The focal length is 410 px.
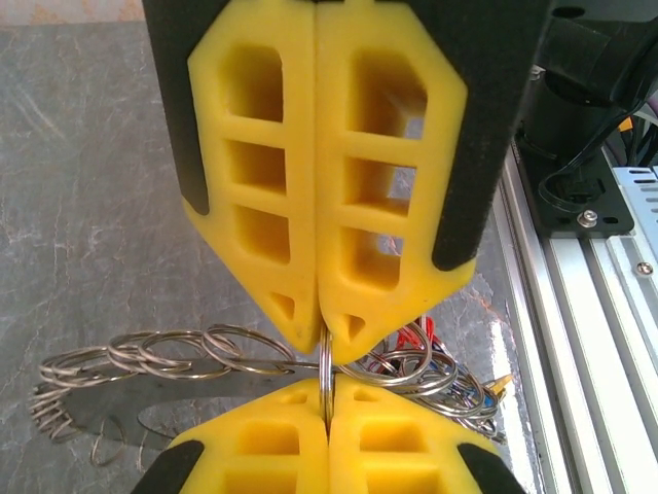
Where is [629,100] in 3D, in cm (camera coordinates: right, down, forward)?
(19.9, -9.6, 26.0)

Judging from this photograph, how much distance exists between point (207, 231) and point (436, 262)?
4.0 cm

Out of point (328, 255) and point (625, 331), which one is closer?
point (328, 255)

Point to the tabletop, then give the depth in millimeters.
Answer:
(94, 206), 362 millimeters

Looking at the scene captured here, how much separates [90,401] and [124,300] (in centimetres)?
7.5

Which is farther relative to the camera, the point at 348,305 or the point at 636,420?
the point at 636,420

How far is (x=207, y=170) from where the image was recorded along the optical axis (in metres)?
0.066

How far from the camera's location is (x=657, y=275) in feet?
0.940

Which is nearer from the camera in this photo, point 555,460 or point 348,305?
point 348,305

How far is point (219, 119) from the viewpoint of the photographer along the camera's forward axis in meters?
0.061

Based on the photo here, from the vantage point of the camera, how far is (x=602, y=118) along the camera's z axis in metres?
0.292

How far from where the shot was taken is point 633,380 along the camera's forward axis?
0.252m

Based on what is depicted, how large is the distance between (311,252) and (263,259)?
1.0cm

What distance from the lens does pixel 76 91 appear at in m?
0.460

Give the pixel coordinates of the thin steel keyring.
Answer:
(326, 368)

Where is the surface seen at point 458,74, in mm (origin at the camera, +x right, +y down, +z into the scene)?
(15, -20, 46)

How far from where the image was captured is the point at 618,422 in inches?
9.45

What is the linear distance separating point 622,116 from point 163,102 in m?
0.333

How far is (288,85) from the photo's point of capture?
0.054 metres
